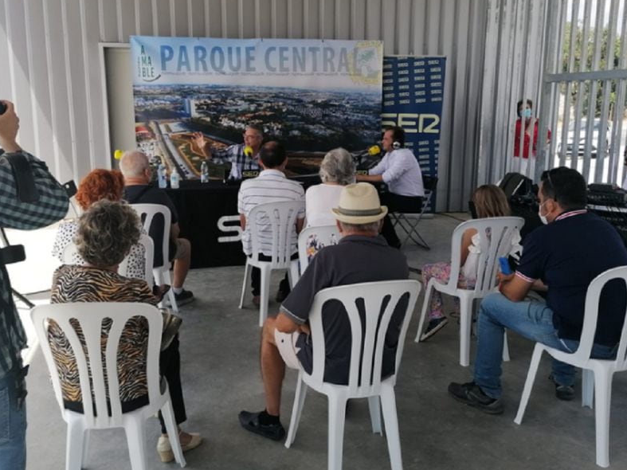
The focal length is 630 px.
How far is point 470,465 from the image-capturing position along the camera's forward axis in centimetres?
263

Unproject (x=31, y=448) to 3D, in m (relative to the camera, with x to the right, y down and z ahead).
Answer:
(-1.25, 0.95, 2.73)

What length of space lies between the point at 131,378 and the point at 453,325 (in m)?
2.79

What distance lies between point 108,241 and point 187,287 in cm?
322

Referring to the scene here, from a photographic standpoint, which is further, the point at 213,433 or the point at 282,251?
the point at 282,251

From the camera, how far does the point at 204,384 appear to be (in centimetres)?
339

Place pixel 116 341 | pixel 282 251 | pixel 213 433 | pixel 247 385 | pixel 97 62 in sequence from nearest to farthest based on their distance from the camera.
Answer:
pixel 116 341 → pixel 213 433 → pixel 247 385 → pixel 282 251 → pixel 97 62

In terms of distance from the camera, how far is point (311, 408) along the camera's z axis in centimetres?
312

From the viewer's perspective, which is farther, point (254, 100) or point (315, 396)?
point (254, 100)

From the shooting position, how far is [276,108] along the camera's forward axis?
26.6ft

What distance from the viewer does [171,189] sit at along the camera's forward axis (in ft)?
18.2

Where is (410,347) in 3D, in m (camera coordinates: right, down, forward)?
(0.62, 0.72, 3.99)

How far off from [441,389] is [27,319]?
118 inches

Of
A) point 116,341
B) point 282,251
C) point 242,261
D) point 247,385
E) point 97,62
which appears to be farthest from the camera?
point 97,62

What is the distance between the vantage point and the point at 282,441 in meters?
2.79

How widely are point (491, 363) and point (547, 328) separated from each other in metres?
0.38

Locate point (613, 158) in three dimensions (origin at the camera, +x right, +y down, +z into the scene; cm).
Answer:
(294, -75, 625)

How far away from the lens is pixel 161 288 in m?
2.52

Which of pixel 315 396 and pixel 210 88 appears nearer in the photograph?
pixel 315 396

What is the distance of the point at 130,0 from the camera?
24.6ft

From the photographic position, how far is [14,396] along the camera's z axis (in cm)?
149

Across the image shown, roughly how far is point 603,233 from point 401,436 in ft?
4.16

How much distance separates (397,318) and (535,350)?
89cm
